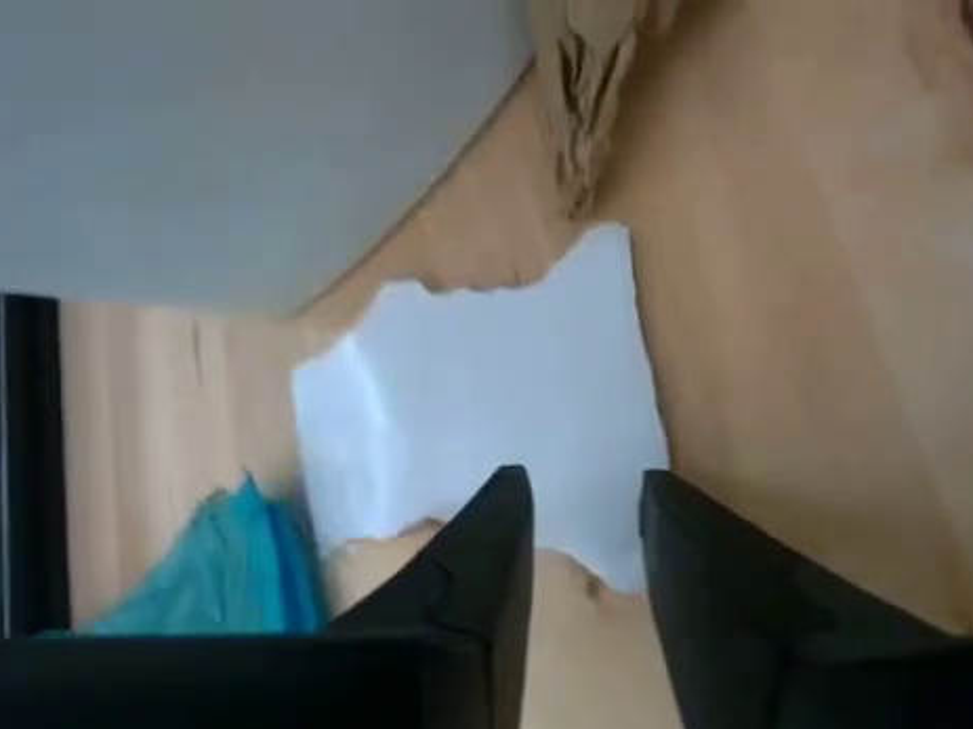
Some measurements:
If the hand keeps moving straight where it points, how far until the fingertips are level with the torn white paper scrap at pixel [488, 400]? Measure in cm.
3.4 centimetres
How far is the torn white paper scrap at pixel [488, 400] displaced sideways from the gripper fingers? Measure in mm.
left: 20 millimetres
